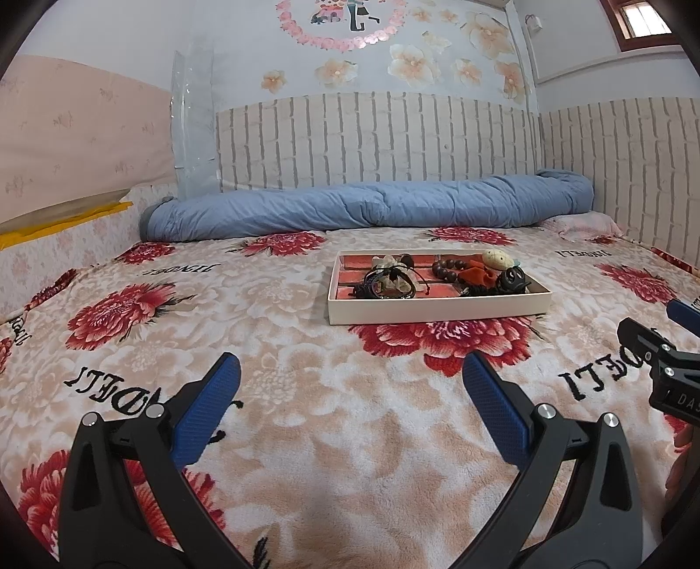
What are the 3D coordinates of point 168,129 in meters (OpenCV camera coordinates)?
(-0.938, -0.771, 1.006)

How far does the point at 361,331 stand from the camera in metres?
0.330

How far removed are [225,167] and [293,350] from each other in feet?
4.215

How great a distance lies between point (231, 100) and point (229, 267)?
1.097 meters

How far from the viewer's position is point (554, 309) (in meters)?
0.336

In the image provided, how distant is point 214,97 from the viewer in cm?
107.8

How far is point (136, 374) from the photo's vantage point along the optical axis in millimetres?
229

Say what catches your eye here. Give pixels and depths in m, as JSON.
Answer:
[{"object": "rolled blue quilt", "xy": [372, 205], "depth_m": 0.899}, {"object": "shallow white box", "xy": [437, 306], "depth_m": 0.328}, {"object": "black rounded ornament", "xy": [512, 278], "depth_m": 0.368}, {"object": "cream oval charm", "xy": [499, 258], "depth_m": 0.392}, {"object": "flowered blanket", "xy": [306, 415], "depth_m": 0.207}, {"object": "brick-patterned wall", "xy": [372, 140], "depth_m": 1.207}]

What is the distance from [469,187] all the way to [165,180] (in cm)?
140.8

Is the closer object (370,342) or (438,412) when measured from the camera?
(438,412)

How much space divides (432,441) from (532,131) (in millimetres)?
1723

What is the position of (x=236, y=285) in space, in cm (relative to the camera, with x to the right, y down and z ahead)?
(-21.4, 1.3, 48.0)

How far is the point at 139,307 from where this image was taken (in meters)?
0.389

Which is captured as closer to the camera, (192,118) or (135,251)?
(135,251)

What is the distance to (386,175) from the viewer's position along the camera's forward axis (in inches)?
50.12

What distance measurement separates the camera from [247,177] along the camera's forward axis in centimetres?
125.4

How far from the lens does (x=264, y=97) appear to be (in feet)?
3.623

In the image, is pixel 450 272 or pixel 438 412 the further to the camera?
pixel 450 272
